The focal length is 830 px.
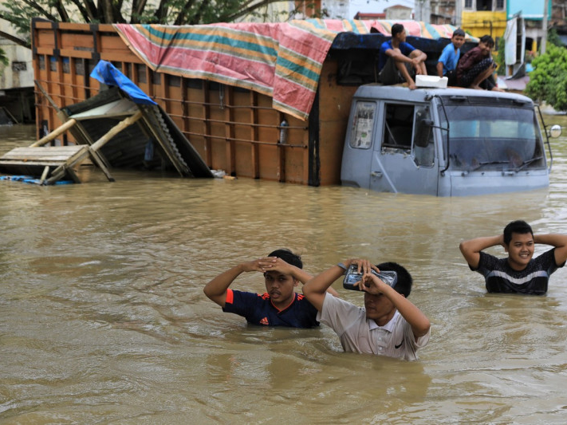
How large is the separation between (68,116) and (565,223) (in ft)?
28.3

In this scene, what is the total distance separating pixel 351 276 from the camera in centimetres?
440

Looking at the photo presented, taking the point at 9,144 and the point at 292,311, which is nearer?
the point at 292,311

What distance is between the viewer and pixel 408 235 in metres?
9.20

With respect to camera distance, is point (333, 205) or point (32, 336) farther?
point (333, 205)

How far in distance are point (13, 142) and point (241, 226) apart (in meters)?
13.4

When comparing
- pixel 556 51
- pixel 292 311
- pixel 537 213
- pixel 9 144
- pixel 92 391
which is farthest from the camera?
pixel 556 51

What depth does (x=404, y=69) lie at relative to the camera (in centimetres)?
1180

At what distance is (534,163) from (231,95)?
197 inches

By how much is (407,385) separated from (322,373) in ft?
1.70

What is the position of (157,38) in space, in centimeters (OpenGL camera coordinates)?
(-222, 306, -1459)

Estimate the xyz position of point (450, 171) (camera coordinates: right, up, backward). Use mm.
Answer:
(2257, 548, -11126)

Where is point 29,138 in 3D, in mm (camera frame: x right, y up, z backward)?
(-6924, 2019, -22630)

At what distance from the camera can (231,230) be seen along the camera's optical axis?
31.5ft

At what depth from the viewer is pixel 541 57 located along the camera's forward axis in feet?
107

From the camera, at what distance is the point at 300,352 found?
5.30 m

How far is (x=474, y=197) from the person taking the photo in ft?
36.6

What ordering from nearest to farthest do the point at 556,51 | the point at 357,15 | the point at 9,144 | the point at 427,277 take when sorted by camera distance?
the point at 427,277 → the point at 9,144 → the point at 357,15 → the point at 556,51

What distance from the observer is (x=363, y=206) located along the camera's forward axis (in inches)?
434

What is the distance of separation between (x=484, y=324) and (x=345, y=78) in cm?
720

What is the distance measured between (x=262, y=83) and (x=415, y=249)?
5.21 metres

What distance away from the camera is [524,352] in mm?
5256

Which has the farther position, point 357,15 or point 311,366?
point 357,15
